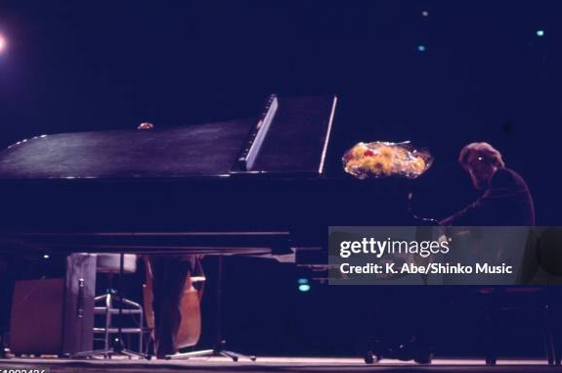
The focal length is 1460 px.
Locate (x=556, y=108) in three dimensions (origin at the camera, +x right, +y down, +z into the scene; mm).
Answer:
(1864, -529, 9908)

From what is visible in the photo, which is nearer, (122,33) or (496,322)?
(496,322)

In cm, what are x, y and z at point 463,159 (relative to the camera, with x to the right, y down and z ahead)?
(92, -14, 739)

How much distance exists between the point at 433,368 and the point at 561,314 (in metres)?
3.41

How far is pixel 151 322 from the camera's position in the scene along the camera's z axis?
9.74 metres

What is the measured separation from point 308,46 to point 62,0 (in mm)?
1900

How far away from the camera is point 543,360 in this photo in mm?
8826

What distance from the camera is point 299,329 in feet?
34.9

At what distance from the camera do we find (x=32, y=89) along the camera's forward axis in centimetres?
1155

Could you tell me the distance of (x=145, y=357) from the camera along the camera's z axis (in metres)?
8.71

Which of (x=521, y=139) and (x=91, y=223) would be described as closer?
(x=91, y=223)

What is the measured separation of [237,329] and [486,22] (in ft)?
9.47

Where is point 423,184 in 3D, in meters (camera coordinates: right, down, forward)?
(0.68, -0.01, 6.99)

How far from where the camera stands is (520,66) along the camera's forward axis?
10329 millimetres

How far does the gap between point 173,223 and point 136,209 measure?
20cm

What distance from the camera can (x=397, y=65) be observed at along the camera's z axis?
10.6 meters

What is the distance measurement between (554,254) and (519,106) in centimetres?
352

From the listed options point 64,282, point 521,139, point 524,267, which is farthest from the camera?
point 521,139

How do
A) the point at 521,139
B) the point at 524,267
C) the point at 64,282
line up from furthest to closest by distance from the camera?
the point at 521,139 > the point at 64,282 > the point at 524,267

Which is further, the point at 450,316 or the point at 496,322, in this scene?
the point at 450,316

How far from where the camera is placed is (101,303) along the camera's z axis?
34.4 feet

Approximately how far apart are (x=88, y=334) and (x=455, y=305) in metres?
2.48

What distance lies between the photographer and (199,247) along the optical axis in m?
7.10
